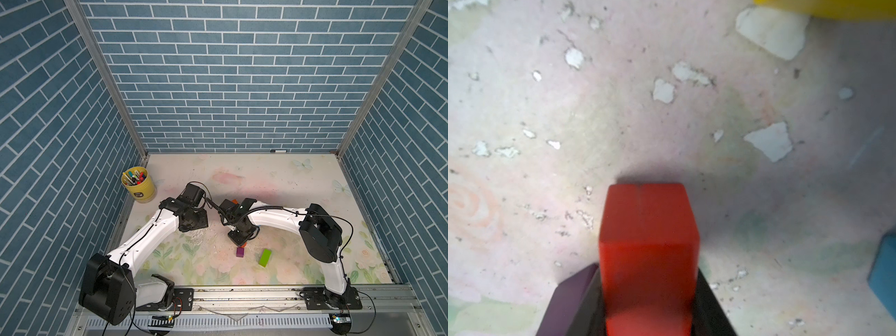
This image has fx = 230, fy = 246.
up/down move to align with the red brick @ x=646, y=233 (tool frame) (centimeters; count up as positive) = +3.5
